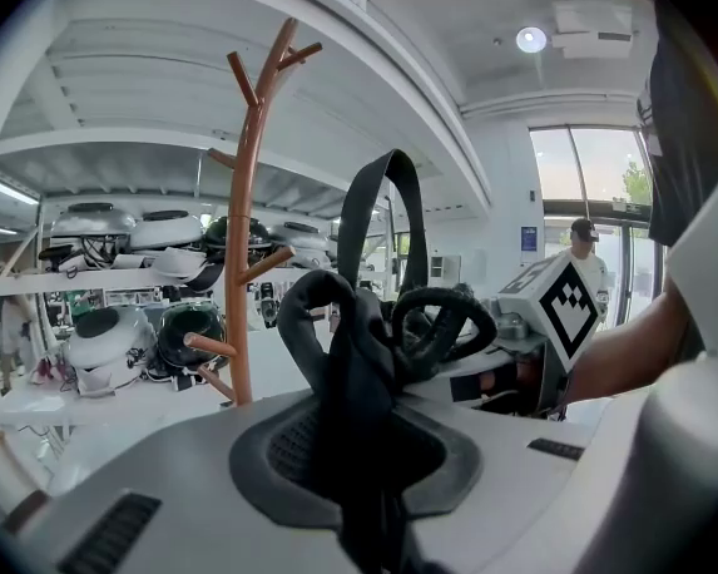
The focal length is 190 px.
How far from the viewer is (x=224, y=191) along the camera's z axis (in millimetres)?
955

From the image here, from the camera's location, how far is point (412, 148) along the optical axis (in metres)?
2.117

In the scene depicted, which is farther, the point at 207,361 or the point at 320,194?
the point at 320,194

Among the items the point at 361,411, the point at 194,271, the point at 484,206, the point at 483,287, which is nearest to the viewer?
the point at 361,411

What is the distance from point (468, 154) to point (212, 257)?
3.151 metres

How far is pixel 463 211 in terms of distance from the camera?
161.06 inches

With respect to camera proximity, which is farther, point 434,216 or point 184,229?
point 434,216

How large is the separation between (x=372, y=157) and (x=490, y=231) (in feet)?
10.308

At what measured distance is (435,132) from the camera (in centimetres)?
153.7

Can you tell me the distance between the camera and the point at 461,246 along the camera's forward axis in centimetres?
424.8

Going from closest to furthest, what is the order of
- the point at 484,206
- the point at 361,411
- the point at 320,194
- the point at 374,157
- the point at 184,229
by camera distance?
the point at 361,411 → the point at 184,229 → the point at 320,194 → the point at 374,157 → the point at 484,206

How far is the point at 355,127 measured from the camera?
5.956 feet

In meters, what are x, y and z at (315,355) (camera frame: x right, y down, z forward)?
(-0.022, 0.034, 0.089)

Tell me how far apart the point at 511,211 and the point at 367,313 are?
5.039 meters

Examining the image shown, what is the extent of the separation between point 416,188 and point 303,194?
1.146 meters

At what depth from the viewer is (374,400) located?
0.082 meters

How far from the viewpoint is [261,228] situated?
0.847 metres

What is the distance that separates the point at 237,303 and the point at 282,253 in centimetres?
11.6

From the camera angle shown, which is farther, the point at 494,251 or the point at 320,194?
the point at 494,251

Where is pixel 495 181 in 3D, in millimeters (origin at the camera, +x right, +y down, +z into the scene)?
(3148, -2472, 3549)

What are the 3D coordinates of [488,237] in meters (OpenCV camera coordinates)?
(2.955, -1.159, 3.833)

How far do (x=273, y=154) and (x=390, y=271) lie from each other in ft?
3.144

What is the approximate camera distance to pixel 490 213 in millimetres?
3733
